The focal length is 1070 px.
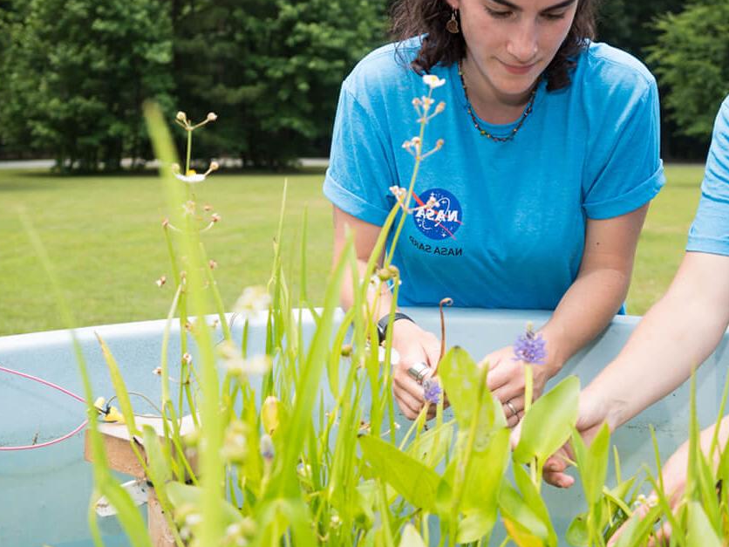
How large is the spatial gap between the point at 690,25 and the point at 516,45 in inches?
615

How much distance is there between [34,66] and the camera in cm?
1950

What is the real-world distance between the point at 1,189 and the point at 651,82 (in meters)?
13.5

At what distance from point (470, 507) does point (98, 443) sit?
0.83 ft

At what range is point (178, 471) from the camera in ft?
3.21

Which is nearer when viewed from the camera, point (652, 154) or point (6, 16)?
point (652, 154)

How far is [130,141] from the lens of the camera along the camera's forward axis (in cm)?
1920

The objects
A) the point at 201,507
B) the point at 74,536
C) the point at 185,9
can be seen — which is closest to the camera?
the point at 201,507

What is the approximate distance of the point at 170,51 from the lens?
1827 cm

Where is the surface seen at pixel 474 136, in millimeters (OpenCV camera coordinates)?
(179, -222, 1722)

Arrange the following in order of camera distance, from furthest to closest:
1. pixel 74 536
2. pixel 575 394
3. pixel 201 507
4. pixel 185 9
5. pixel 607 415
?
pixel 185 9 > pixel 74 536 > pixel 607 415 > pixel 575 394 > pixel 201 507

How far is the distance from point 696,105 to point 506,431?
16262 millimetres

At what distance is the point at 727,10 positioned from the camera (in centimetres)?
1557

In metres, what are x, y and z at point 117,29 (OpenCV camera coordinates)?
(-4.07, -4.05, 18.21)

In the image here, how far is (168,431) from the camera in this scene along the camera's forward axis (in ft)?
3.10

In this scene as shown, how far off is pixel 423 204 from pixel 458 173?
0.08 metres

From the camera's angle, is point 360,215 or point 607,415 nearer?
point 607,415

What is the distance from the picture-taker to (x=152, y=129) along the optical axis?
39cm

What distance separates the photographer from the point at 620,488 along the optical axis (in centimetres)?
89

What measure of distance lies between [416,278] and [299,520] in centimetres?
132

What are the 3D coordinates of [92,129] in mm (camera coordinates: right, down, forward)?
(-4635, -2471, 18892)

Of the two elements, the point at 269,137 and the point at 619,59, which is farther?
the point at 269,137

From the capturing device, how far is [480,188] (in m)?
1.72
